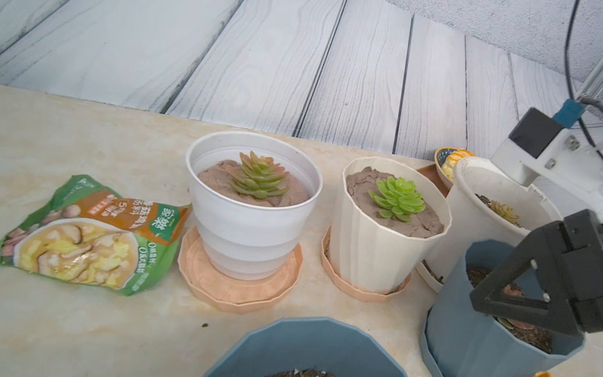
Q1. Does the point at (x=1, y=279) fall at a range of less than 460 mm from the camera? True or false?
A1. True.

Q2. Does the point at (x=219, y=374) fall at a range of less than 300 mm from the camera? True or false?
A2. True.

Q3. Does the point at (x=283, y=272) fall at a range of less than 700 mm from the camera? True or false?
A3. True.

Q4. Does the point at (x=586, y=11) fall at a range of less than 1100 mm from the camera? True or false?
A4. True.

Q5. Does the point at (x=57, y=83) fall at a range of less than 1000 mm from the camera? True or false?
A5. True.

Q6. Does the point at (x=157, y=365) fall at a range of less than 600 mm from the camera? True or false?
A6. True.

